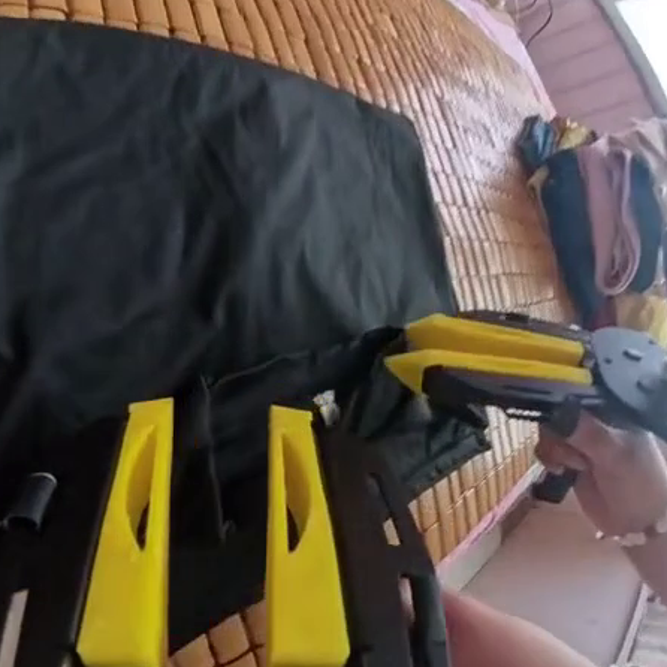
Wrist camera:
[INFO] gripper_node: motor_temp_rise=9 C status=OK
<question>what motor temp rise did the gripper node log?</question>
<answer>It logged a motor temp rise of 9 C.</answer>
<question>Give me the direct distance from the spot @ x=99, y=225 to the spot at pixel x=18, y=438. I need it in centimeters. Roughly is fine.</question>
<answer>11 cm</answer>
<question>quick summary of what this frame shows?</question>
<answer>Two grippers with yellow fingers are over a black garment laid on a brown tiled mat, one of them pinching its edge, with folded cloth and a person's hand at the right.</answer>
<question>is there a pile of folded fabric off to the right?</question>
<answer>Yes, there's a pile of folded cloth on the right.</answer>
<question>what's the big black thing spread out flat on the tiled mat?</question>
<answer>It's a piece of black fabric, probably a garment.</answer>
